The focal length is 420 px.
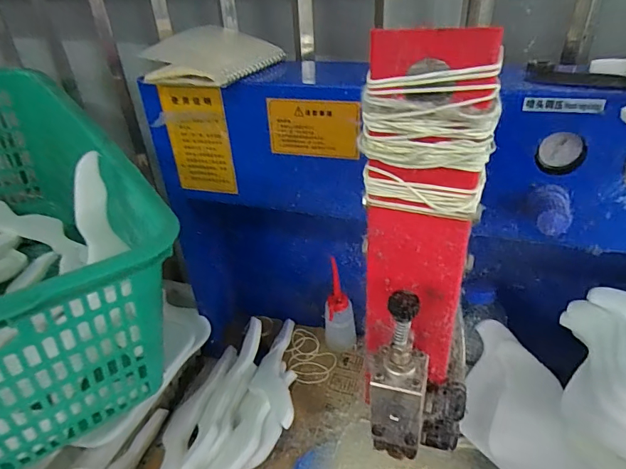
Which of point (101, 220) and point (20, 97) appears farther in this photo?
point (20, 97)

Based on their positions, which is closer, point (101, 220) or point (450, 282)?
point (450, 282)

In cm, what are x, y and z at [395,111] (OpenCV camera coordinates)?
(4.1, -6.1, 20.6)

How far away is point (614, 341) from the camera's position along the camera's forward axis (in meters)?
0.428

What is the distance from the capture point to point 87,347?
0.375 m

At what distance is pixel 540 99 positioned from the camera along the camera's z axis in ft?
1.177

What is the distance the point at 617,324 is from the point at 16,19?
936 mm

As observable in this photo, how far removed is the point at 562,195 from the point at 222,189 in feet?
1.205

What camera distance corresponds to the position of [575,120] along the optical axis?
359 mm

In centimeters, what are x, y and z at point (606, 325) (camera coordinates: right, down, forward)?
(31.1, 9.7, 44.2)

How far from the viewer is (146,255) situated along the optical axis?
14.54 inches

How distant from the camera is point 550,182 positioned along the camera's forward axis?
390 millimetres

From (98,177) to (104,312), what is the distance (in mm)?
144

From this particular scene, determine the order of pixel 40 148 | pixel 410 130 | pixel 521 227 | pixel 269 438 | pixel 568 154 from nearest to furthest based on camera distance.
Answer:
pixel 410 130 < pixel 568 154 < pixel 521 227 < pixel 269 438 < pixel 40 148

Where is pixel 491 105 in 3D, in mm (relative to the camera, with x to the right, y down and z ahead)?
(84, -61, 197)

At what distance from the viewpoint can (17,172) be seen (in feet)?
2.413

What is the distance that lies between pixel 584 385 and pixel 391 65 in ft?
1.320

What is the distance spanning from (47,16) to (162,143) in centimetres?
32.8

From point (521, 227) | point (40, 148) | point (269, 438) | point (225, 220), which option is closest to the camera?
point (521, 227)

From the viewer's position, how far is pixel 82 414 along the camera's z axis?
0.427 metres

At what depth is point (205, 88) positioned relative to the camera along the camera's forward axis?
449 millimetres

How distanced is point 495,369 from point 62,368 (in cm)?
48.4
